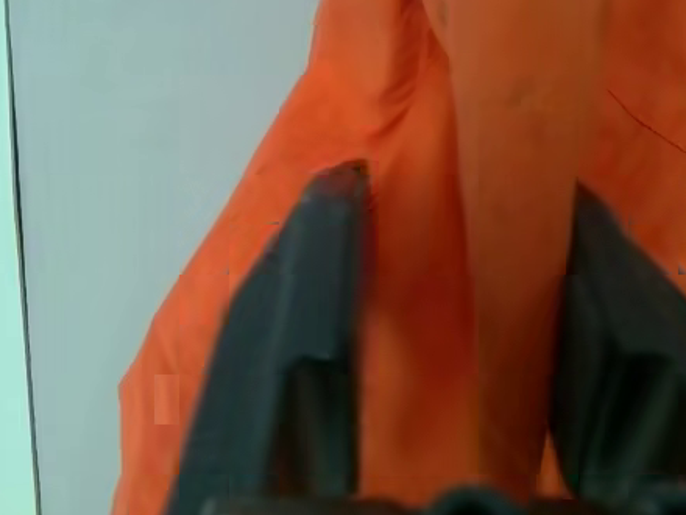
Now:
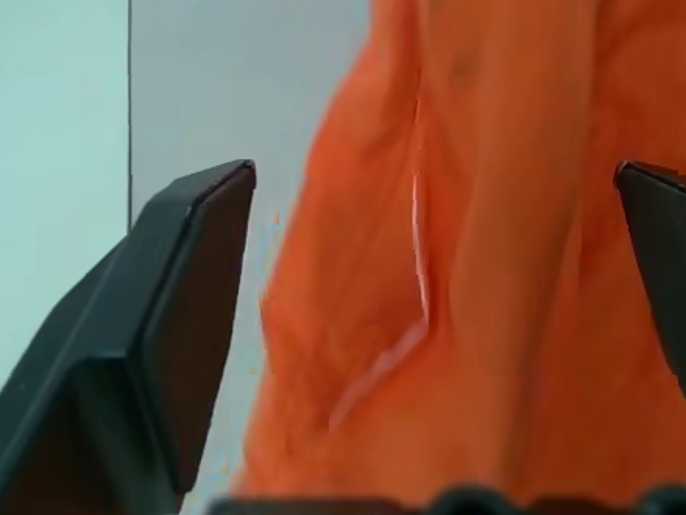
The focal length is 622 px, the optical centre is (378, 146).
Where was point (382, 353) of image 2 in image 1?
hidden
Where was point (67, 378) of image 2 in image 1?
on the gripper
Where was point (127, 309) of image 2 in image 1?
on the gripper
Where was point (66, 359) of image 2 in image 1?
on the gripper
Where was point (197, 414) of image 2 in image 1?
on the gripper
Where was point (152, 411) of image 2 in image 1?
on the gripper
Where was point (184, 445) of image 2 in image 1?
on the gripper
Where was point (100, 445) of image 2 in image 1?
on the gripper
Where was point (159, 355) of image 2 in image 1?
on the gripper
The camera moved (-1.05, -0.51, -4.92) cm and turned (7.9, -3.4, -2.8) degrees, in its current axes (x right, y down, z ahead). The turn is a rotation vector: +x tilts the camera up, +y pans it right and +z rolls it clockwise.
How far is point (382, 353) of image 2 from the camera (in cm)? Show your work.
In image 1: hidden, so can't triangulate
Depth ≈ 19.0 cm
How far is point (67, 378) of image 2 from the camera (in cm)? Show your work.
In image 1: it moves with the camera, so can't triangulate
Depth ≈ 5.9 cm
